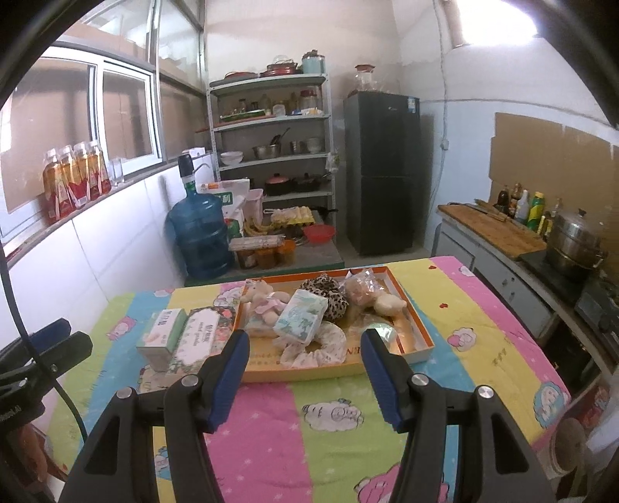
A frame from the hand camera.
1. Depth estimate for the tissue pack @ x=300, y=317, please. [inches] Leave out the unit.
13
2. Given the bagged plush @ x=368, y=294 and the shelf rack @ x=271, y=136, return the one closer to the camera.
bagged plush
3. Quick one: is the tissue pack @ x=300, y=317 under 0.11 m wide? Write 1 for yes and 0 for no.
1
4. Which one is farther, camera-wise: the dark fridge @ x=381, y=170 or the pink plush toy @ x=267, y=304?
dark fridge
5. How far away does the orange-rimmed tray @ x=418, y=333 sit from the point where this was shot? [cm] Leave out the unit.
34
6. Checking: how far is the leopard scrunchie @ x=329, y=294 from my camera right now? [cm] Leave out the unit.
37
